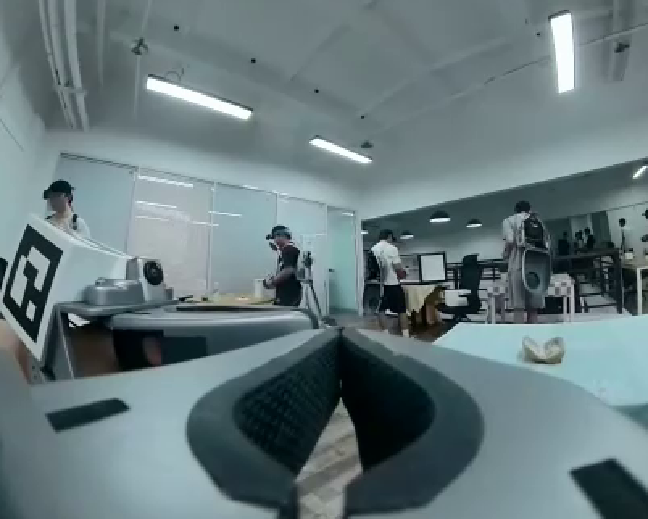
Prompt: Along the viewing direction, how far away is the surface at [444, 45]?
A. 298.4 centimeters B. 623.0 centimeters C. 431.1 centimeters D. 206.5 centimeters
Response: D

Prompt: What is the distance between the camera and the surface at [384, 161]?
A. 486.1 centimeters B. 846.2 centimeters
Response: A

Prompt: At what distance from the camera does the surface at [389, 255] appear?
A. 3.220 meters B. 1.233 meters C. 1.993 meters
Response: A

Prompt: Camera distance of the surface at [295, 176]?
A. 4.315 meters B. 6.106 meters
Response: A

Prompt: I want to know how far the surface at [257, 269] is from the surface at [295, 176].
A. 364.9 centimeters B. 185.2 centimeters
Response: B

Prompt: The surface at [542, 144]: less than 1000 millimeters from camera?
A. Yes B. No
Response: B

